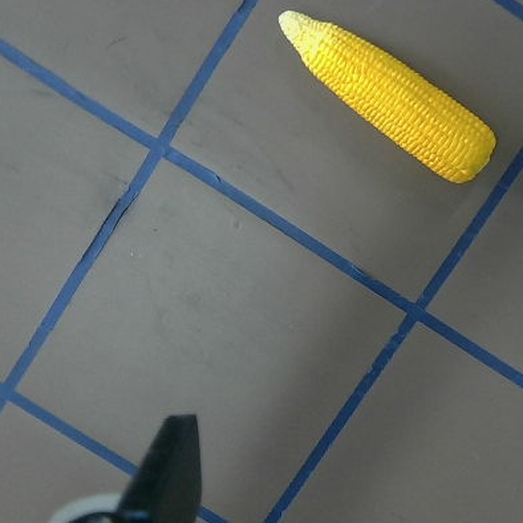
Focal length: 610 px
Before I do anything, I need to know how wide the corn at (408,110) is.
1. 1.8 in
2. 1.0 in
1
